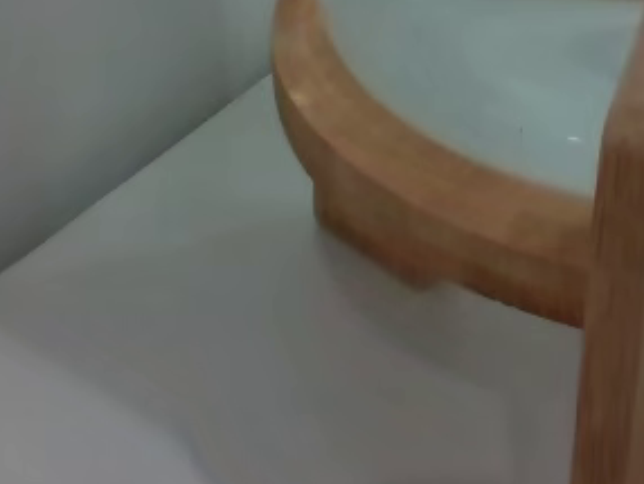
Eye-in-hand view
Estimate the true distance between the point at (311,287) and the point at (464,1). -> Roughly 5.8 inches
Depth to the point at (113,455), please. -> Roughly 11.8 inches
What depth does the camera see the point at (361,314) at? -> Roughly 13.2 inches
Report the depth value at the point at (622,127). -> Roughly 5.9 inches
Depth estimate for the point at (464,1), please. -> Roughly 8.1 inches
